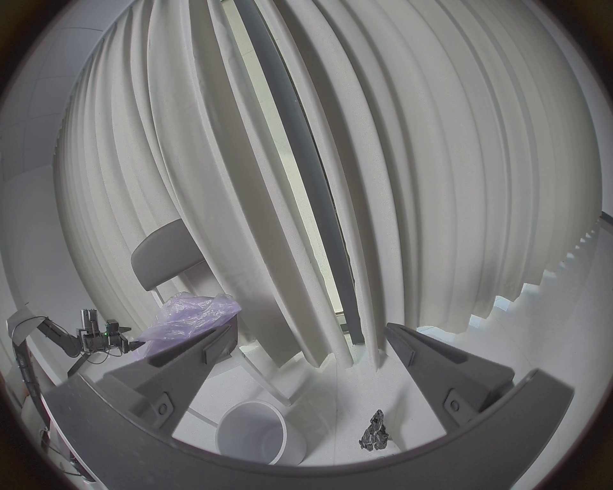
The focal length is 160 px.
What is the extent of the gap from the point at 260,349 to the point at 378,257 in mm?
841

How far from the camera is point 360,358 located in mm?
634

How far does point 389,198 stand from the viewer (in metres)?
0.331

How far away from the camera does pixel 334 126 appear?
13.31 inches

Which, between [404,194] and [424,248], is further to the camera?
[424,248]

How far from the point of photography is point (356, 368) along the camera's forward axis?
59.6 centimetres

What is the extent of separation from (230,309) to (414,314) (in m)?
0.661

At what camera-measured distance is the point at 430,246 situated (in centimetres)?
45.7

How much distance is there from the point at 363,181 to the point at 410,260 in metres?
0.288

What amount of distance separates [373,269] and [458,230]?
296mm

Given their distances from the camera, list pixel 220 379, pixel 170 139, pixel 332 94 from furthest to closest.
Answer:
pixel 220 379, pixel 170 139, pixel 332 94

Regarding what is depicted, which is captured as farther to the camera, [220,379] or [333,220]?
[220,379]

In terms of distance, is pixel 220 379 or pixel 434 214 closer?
pixel 434 214

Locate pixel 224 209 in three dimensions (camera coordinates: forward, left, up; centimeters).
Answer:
(48.6, 26.0, 11.5)

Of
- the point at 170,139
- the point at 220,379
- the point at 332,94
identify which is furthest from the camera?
the point at 220,379

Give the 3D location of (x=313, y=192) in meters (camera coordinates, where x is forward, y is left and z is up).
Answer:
(0.485, -0.022, 0.158)

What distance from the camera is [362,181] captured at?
14.51 inches

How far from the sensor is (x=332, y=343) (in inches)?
20.68

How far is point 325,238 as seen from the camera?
1.762ft

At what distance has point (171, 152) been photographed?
37.3 centimetres

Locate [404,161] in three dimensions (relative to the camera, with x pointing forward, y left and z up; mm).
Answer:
(360, -252, 214)

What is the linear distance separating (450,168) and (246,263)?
699 millimetres

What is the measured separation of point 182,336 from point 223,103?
2.161 ft
